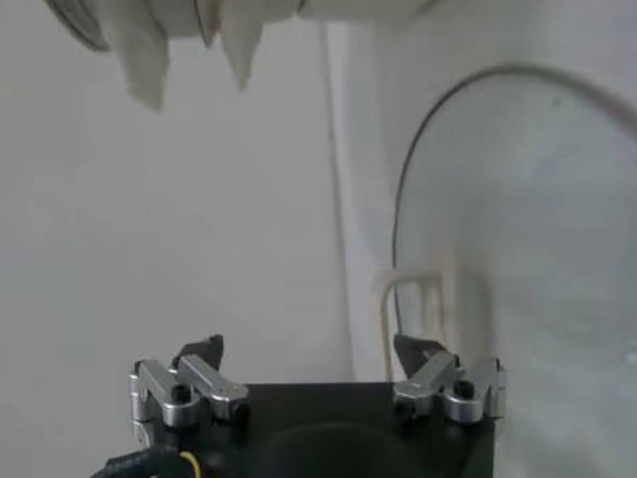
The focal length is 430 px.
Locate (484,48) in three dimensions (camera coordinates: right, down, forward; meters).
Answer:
(0.087, -0.100, 0.231)

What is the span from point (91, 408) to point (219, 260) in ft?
0.93

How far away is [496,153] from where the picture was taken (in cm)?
23.4

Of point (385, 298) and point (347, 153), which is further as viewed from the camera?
point (347, 153)

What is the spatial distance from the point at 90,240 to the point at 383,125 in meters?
0.41

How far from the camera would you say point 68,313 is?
22.04 inches

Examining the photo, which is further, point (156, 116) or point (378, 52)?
point (156, 116)

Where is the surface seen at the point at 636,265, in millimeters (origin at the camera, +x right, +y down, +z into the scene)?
(116, 10, 163)

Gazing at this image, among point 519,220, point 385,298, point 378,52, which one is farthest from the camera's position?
point 385,298

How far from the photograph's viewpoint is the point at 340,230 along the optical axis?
607 millimetres

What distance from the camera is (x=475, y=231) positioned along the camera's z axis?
0.865 feet

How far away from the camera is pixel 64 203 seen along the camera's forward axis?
54.0 cm

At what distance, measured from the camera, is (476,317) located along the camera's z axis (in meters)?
0.27

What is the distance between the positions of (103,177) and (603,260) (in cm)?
55.0

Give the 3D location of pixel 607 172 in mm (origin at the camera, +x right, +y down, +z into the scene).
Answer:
(110, -25, 169)

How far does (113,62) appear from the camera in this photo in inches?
20.79

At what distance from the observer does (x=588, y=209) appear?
18.1cm

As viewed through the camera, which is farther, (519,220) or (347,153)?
(347,153)

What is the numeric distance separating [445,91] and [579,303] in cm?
15.2

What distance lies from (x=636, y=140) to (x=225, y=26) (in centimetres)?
19.2

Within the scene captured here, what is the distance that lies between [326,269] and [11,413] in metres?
0.49

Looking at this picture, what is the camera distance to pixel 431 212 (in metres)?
0.32

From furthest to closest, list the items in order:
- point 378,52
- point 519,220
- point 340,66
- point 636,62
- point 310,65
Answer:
point 310,65 → point 340,66 → point 378,52 → point 519,220 → point 636,62
